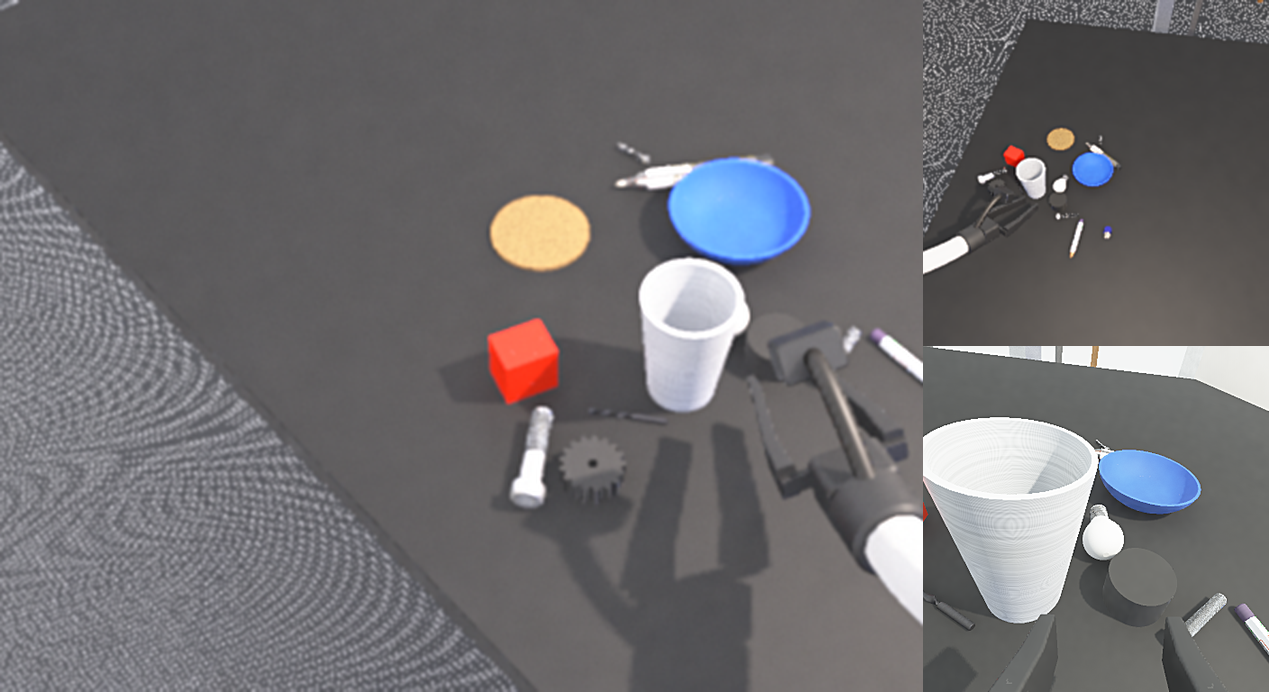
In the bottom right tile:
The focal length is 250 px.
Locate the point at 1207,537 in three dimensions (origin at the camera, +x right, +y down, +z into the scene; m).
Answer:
(0.120, 0.020, 0.259)

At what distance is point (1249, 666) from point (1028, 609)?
0.502 feet

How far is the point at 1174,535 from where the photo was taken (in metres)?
0.254

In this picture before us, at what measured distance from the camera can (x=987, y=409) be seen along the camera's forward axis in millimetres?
433

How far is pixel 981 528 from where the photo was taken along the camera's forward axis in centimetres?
9.7

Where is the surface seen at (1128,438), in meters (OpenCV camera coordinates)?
(0.059, -0.143, 0.435)

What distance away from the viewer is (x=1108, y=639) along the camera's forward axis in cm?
16.5

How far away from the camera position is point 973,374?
57.7 centimetres

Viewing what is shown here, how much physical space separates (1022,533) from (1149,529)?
0.581 feet

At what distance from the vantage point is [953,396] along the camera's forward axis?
0.451 metres

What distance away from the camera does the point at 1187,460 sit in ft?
1.327

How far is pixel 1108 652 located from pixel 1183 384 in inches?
41.02

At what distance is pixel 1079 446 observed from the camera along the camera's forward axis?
0.134 m

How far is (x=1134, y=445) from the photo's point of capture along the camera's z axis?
415 mm

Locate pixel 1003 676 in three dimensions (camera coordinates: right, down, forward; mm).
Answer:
(-24, 41, 66)
